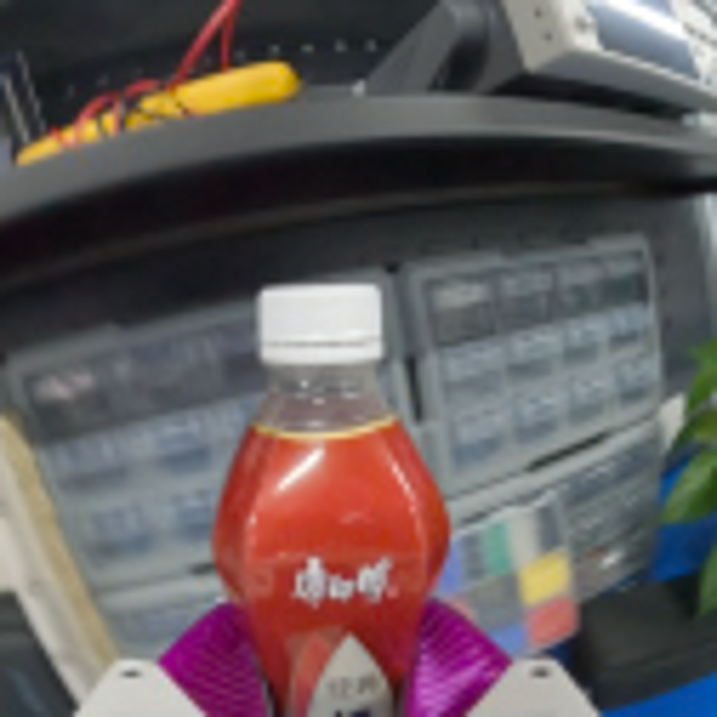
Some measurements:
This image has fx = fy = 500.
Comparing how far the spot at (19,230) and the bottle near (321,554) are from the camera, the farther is the spot at (19,230).
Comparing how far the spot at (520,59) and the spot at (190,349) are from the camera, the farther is the spot at (190,349).
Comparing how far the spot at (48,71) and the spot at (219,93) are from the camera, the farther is the spot at (48,71).
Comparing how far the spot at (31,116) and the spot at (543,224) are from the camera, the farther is the spot at (543,224).
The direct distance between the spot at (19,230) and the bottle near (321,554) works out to 209 mm.
